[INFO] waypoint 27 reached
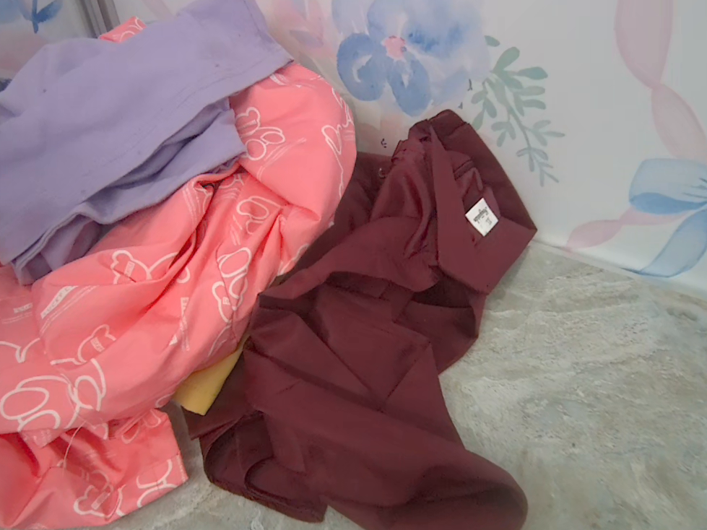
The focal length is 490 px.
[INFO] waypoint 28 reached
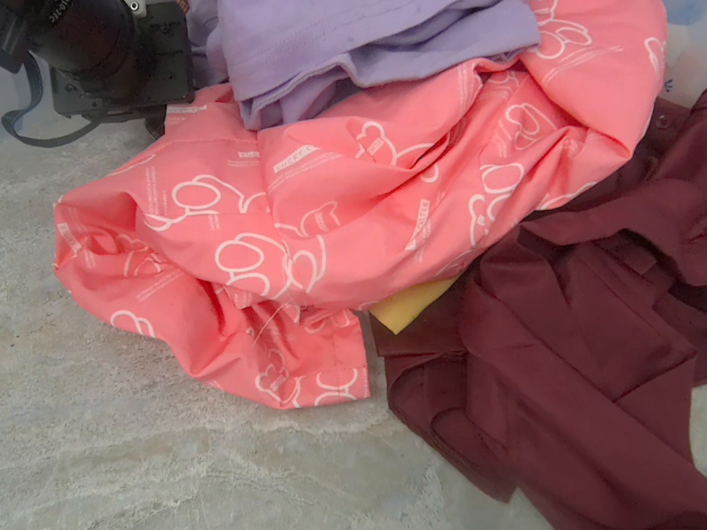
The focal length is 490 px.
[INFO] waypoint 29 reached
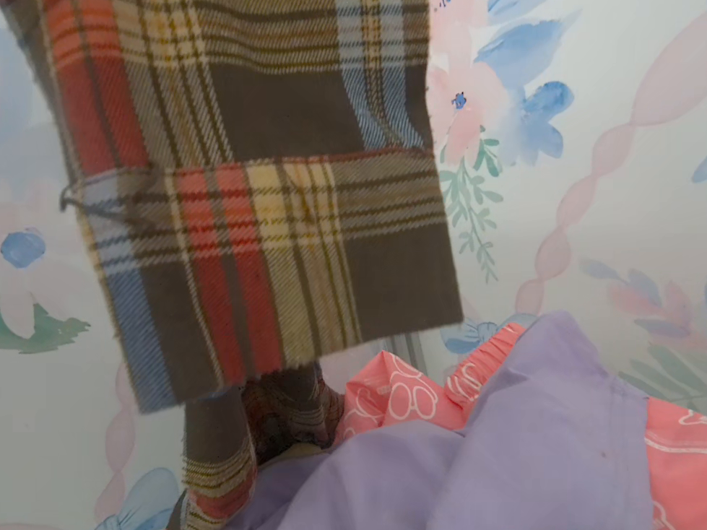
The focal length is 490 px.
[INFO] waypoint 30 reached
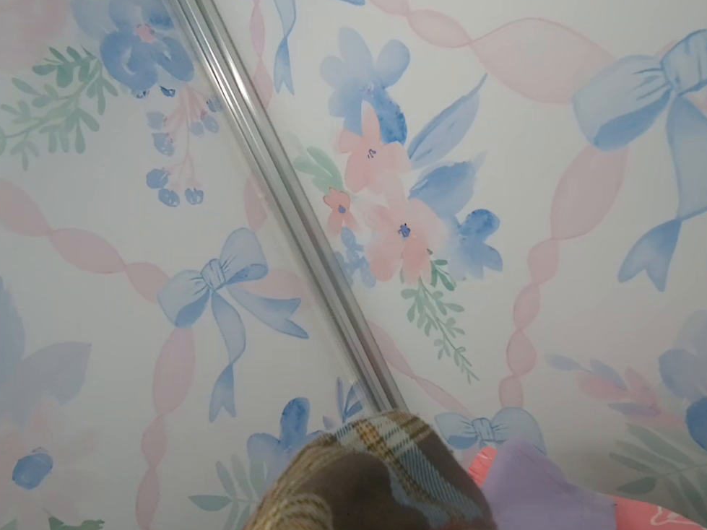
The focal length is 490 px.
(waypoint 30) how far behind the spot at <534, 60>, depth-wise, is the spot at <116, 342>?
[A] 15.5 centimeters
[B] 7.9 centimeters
[B] 7.9 centimeters
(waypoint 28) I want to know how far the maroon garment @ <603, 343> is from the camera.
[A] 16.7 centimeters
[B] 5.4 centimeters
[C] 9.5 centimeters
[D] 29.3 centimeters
[D] 29.3 centimeters
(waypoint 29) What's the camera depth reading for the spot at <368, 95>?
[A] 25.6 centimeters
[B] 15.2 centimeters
[B] 15.2 centimeters
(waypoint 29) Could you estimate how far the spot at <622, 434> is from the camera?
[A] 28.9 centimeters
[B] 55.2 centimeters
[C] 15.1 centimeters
[A] 28.9 centimeters
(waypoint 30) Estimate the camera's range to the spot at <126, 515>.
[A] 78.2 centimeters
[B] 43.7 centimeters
[B] 43.7 centimeters
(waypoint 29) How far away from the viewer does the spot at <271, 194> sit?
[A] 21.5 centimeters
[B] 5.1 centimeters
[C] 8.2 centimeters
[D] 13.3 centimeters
[D] 13.3 centimeters
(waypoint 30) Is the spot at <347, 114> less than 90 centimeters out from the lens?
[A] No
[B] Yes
[B] Yes
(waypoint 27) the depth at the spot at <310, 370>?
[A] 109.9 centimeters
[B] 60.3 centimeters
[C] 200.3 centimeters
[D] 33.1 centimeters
[D] 33.1 centimeters
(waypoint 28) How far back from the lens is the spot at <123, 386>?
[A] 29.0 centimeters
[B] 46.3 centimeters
[A] 29.0 centimeters
